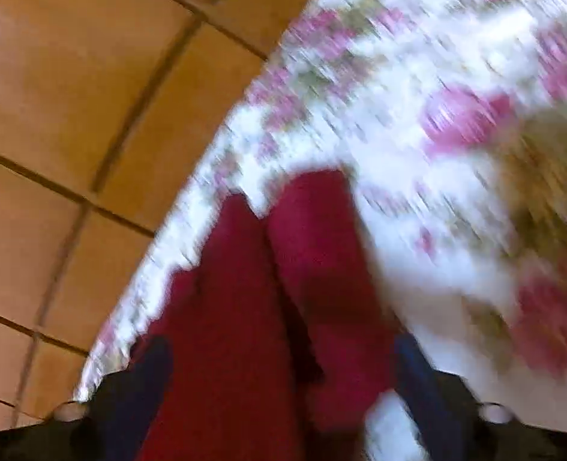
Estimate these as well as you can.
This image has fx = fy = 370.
From the lens, the point at (59, 130) is about 52 cm away.
From the lens, the point at (285, 164) is about 34 cm away.
From the lens, the point at (423, 51) is about 24 cm away.
From the lens, the point at (448, 41) is about 22 cm away.
From the lens, the point at (141, 250) is about 68 cm away.
